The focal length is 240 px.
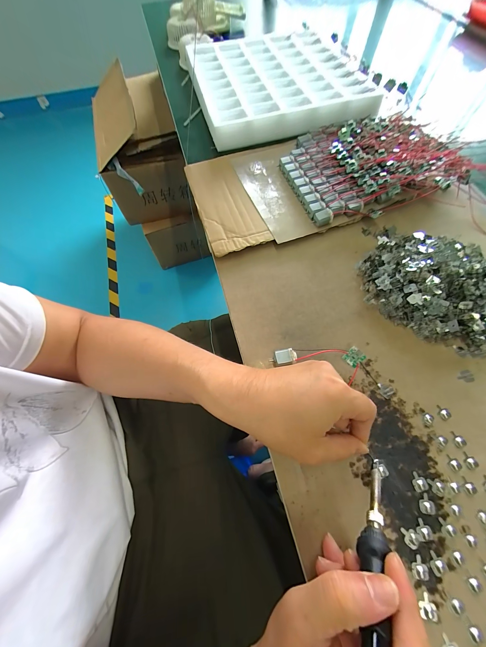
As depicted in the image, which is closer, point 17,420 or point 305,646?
point 305,646

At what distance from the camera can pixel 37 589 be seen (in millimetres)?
192

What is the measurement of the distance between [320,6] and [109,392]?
1.228 m

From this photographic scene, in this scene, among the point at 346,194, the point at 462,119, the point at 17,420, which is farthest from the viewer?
the point at 462,119

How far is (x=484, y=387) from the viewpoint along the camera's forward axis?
25.9 centimetres

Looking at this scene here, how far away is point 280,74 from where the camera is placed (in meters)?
0.465

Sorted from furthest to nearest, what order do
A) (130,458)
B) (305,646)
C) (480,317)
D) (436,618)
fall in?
(130,458), (480,317), (436,618), (305,646)

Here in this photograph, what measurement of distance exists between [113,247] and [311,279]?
55.93 inches

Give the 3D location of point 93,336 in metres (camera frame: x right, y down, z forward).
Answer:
(-0.180, 0.015, 0.291)

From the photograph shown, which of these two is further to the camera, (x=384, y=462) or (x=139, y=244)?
(x=139, y=244)

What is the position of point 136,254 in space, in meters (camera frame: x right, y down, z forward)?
(-0.560, -0.364, 1.270)

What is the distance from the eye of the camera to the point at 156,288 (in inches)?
53.30

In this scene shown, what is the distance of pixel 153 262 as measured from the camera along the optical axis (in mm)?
1264

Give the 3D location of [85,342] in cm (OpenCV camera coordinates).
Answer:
(-19.1, 2.3, 29.3)

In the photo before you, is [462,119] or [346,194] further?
[462,119]

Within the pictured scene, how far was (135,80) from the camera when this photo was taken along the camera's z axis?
2.932 ft

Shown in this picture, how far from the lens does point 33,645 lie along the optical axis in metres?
0.174

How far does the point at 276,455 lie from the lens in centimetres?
24.2

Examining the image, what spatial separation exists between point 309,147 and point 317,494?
48.8cm

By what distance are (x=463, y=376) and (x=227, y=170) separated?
451mm

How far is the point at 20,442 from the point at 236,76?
685 millimetres

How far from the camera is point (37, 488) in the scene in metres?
0.236

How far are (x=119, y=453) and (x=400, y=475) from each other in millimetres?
318
